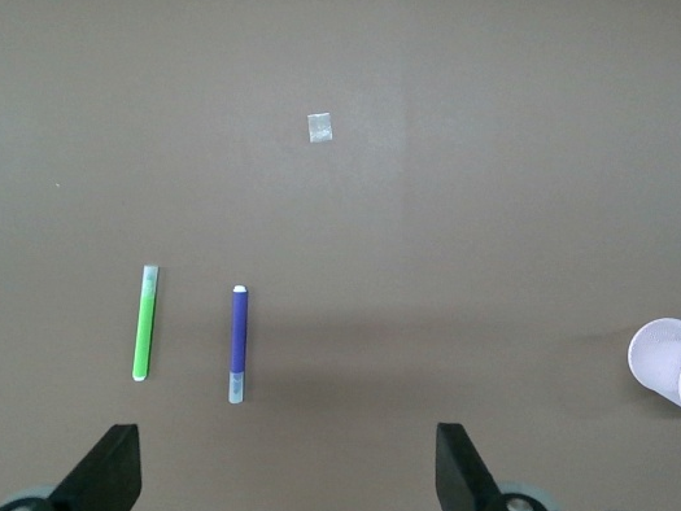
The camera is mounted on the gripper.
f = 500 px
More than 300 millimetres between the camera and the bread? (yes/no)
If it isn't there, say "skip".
skip
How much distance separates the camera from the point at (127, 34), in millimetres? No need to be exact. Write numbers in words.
five hundred forty-four millimetres
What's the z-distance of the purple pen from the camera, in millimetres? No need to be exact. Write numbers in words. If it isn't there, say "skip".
five hundred sixty-four millimetres
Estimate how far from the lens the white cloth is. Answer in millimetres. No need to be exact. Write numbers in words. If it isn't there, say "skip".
skip
